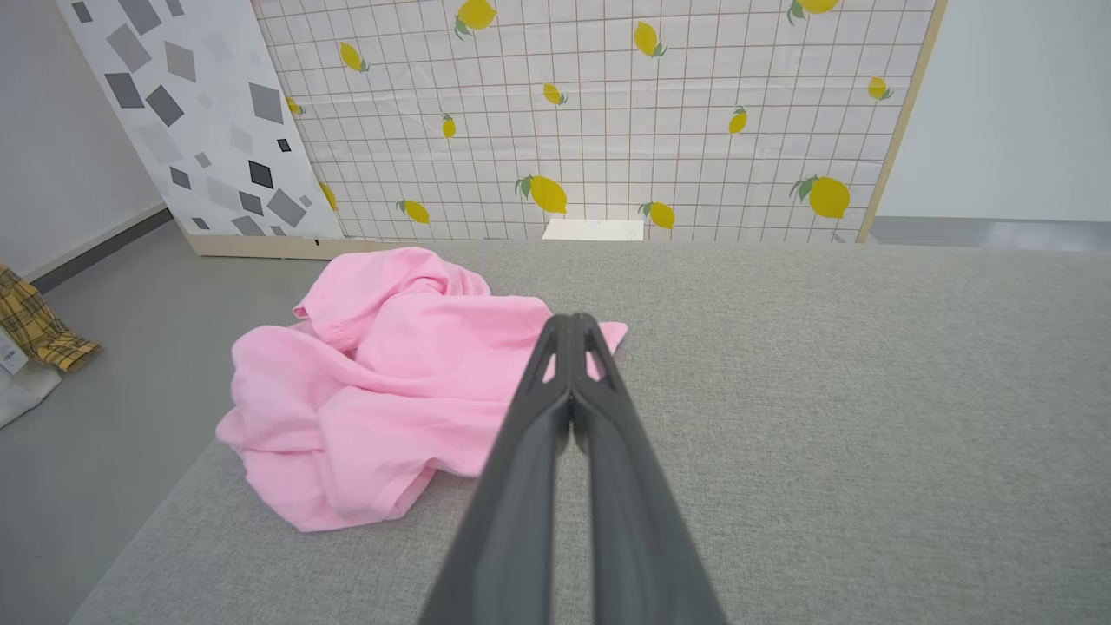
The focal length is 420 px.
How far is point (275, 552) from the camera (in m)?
0.22
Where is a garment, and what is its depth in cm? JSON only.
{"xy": [371, 387], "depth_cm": 24.6}
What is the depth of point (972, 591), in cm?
17.2
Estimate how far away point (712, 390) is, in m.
0.27
